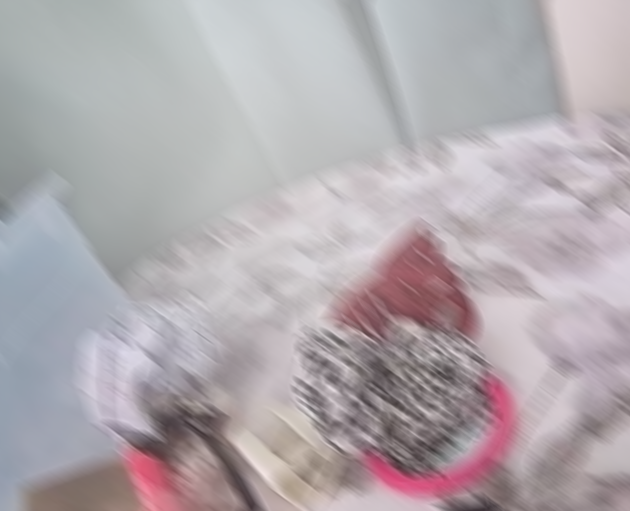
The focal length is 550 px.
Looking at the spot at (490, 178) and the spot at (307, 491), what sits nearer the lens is the spot at (307, 491).
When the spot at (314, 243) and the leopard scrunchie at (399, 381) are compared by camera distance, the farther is the spot at (314, 243).
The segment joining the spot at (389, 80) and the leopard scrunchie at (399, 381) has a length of 265 millimeters.
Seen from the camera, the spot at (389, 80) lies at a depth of 410 millimeters.
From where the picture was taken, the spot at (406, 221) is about 387 millimeters away.
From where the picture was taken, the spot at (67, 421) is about 321 millimeters away.
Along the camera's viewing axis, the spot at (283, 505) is 244 millimeters out.
